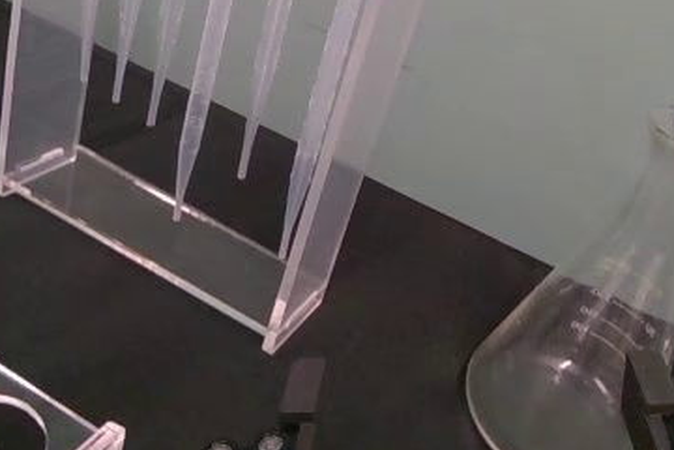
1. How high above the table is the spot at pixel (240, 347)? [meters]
Its height is 0.000 m.
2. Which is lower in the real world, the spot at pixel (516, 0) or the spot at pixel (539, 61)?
The spot at pixel (539, 61) is lower.
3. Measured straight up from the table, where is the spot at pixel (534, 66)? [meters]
It's 0.022 m up.
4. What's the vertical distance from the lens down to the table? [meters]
The camera is at 0.233 m.
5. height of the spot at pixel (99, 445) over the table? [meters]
Its height is 0.075 m.
